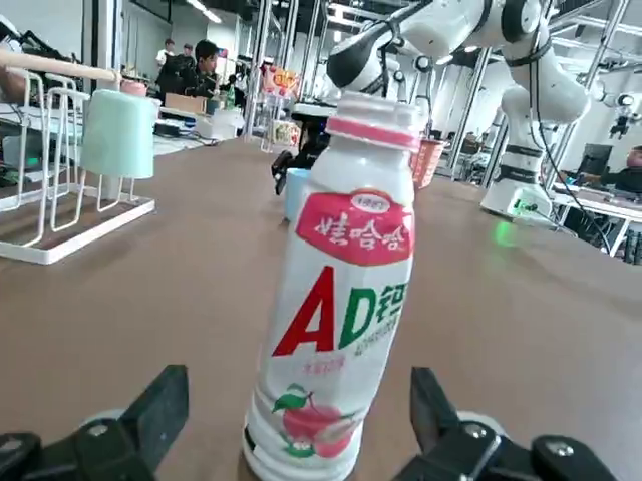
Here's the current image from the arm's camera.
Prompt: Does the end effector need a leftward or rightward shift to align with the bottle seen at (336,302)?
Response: My answer: right.

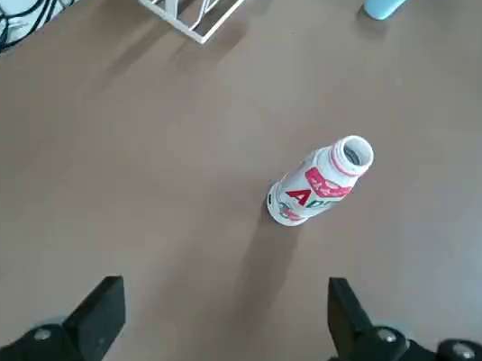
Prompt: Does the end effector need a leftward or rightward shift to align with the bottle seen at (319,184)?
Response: My answer: right.

